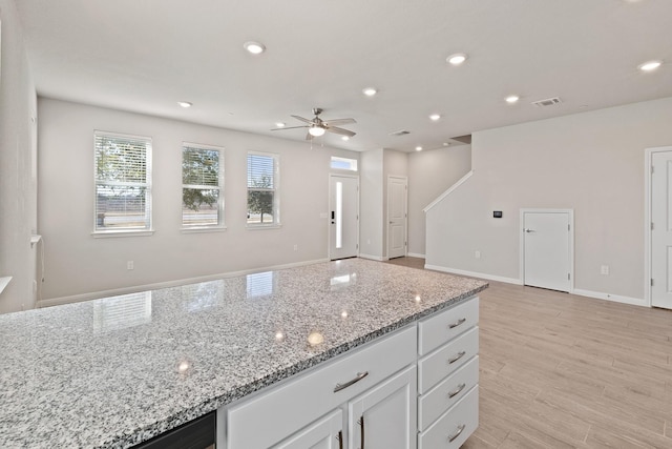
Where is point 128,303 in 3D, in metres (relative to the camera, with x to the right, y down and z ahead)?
(-0.90, 0.34, 1.37)

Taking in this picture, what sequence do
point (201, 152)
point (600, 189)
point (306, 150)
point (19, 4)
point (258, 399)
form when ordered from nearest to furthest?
point (258, 399) → point (19, 4) → point (600, 189) → point (201, 152) → point (306, 150)

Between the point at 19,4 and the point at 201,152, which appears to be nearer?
the point at 19,4

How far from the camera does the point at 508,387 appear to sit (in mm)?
2318

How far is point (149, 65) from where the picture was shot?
3.16m

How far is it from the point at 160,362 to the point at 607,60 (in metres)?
4.18

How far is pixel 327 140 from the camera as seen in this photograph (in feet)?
21.8

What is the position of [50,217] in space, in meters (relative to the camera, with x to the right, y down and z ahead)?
(-3.75, -0.10, 4.14)

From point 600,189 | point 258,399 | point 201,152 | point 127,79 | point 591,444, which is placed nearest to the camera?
point 258,399

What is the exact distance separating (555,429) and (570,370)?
2.85ft

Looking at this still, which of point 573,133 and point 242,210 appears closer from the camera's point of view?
point 573,133

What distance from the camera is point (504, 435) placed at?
6.08 feet

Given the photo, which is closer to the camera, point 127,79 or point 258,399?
point 258,399

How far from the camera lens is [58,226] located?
4191 mm

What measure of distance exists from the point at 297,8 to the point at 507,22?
5.22 feet

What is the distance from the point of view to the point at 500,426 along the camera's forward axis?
6.33 ft

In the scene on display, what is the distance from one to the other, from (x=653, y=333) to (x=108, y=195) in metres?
6.89

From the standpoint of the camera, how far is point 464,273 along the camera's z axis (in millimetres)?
5984

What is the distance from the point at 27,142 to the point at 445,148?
7083mm

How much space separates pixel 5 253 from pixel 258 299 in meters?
1.97

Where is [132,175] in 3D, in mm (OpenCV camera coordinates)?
(-3066, -745, 4750)

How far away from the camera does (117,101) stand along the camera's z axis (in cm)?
421

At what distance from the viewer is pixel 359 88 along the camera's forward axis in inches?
146
